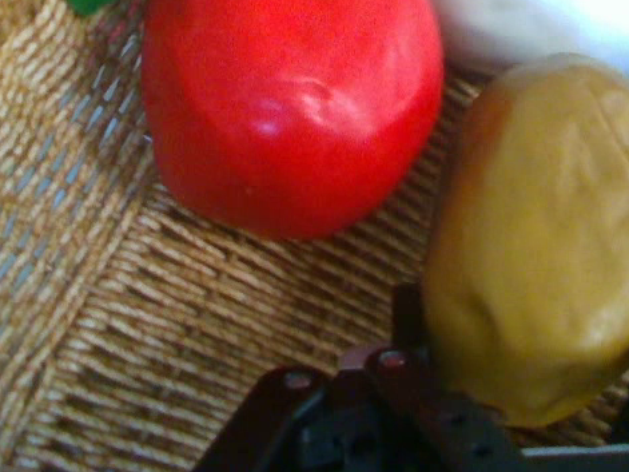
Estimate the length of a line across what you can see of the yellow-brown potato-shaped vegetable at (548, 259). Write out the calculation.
True size ≈ 7.2 cm
Opposite edges: (503, 417), (604, 67)
Apparent size = √((604 − 503)² + (417 − 67)²) = 364 px
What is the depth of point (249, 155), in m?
0.16
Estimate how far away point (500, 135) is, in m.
0.15
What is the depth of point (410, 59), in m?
0.17
